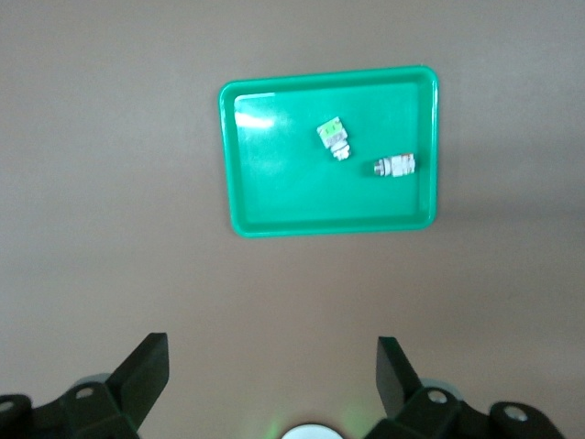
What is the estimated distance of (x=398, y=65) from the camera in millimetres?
549

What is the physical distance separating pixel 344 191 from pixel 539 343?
1.504 feet

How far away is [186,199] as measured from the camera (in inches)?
24.32

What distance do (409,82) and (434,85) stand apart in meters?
0.039

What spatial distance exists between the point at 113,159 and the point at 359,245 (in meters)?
0.449

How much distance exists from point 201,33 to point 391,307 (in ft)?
1.839

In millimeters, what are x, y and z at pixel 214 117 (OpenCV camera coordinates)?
(-128, -167, 583)

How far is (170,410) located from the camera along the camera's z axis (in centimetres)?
72.1

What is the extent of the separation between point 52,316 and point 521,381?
0.905 m

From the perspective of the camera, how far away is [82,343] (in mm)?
696

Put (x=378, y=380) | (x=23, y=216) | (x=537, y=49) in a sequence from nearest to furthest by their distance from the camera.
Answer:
(x=378, y=380)
(x=537, y=49)
(x=23, y=216)

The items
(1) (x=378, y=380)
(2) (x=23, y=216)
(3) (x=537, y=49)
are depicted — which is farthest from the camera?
(2) (x=23, y=216)

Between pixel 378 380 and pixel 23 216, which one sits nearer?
pixel 378 380

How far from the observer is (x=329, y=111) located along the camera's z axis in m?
0.571

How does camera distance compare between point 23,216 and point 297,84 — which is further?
point 23,216

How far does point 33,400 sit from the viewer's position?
73.4cm

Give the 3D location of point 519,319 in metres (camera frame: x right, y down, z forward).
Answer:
(0.410, 0.181, 0.631)

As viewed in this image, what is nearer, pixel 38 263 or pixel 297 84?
pixel 297 84

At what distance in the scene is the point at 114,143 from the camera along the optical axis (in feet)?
1.977

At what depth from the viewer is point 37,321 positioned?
2.267 feet

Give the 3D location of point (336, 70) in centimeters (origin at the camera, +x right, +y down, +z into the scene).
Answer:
(6.8, -23.4, 55.6)

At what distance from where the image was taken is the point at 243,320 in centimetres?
66.4

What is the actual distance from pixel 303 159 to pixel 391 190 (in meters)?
0.156
